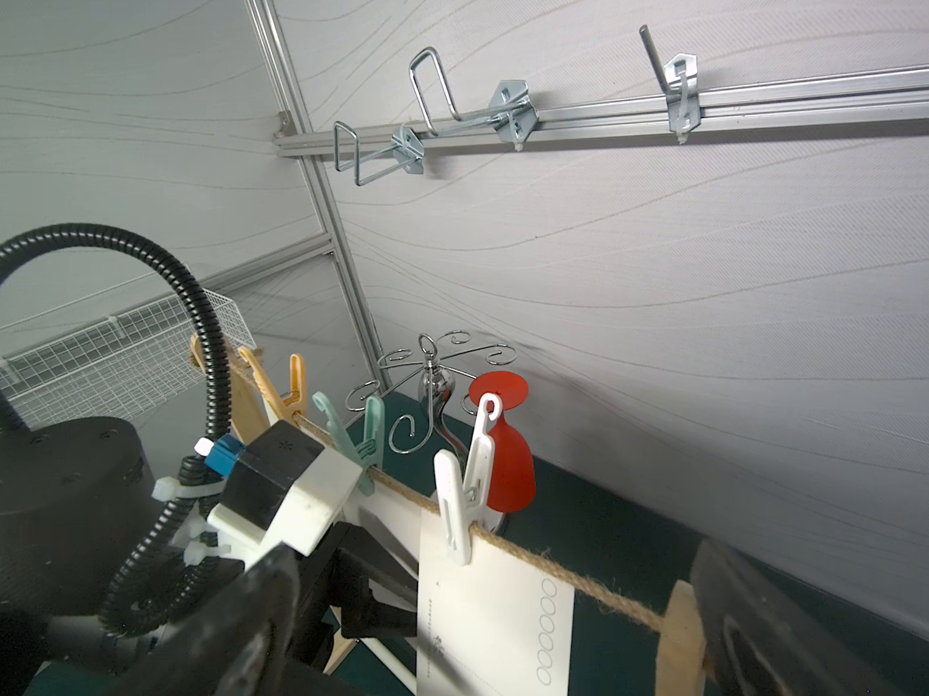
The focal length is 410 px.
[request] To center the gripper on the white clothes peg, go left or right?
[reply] Left.
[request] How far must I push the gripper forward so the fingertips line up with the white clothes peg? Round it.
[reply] 8 cm.
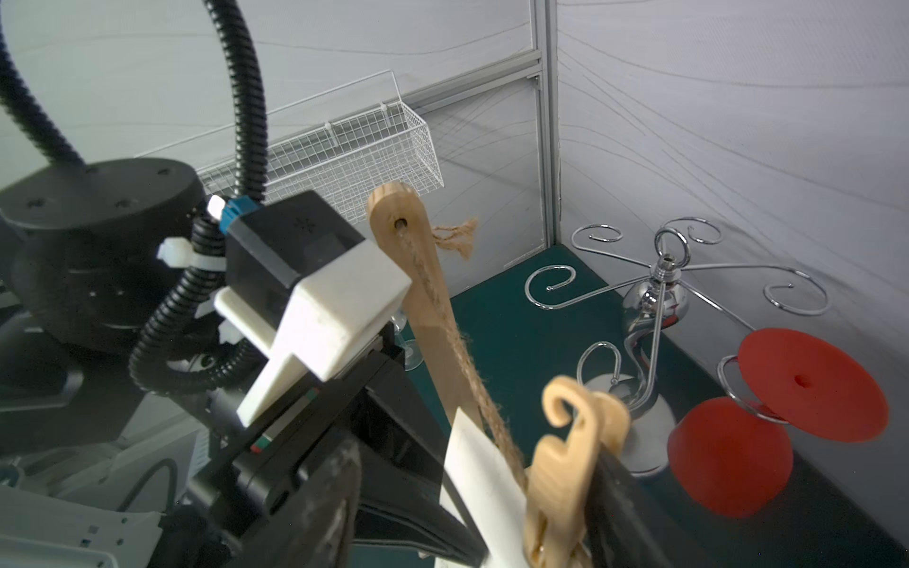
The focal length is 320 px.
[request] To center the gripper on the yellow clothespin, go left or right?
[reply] Right.
